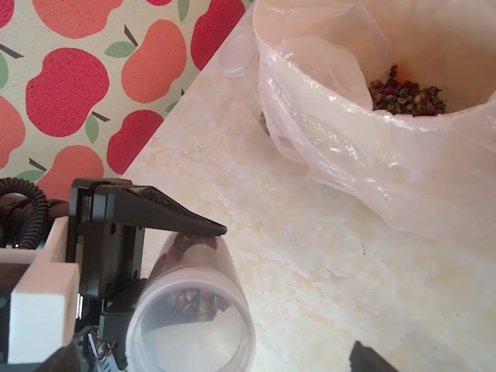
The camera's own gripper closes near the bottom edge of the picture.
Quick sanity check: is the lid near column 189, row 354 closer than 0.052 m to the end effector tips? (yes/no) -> yes
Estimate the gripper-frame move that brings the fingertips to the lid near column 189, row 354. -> 0.011 m to the left, 0.027 m down, 0.024 m forward
